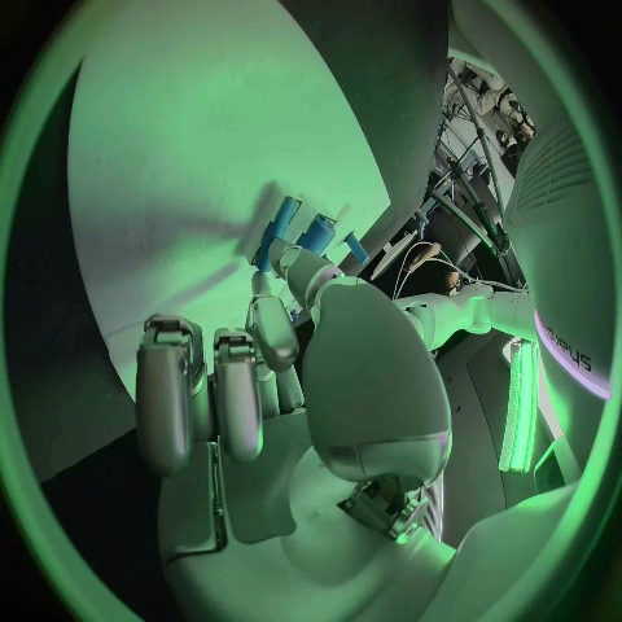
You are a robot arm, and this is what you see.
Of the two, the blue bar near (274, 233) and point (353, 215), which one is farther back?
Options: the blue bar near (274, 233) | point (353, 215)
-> point (353, 215)
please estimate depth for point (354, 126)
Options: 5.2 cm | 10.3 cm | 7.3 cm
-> 10.3 cm
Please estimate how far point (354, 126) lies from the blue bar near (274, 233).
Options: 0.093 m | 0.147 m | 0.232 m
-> 0.093 m
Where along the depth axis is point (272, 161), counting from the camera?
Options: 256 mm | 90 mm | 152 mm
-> 90 mm
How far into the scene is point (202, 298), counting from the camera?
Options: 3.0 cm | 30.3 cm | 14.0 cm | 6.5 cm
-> 14.0 cm
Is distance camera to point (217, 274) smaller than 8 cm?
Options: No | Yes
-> No
